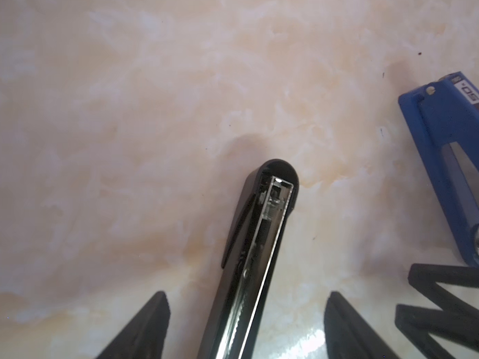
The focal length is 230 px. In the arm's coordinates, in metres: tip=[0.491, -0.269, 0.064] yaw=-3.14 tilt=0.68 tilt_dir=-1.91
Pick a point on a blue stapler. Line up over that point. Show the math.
Blue stapler: at (450, 114)
Spot straight below the gripper: (230, 286)
Error right in the picture ≈ 0.164 m
Error up in the picture ≈ 0.103 m
Picture right, in the arm's axes = (cos(yaw), sin(yaw)) = (cos(-3.14), sin(-3.14)) = (-1.000, -0.002)
Picture up, in the arm's axes = (-sin(yaw), cos(yaw)) = (0.002, -1.000)
Move = error right × picture right + error up × picture up = 0.164 × (-1.000, -0.002) + 0.103 × (0.002, -1.000) = (-0.164, -0.103) m
Target = tip + move = (0.491, -0.269) + (-0.164, -0.103) = (0.327, -0.372) m
Distance to move = √((-0.164)² + (-0.103)²) = 0.194 m
Lined up before moving (within 0.02 m)? 0.194 ≥ 0.02, so no
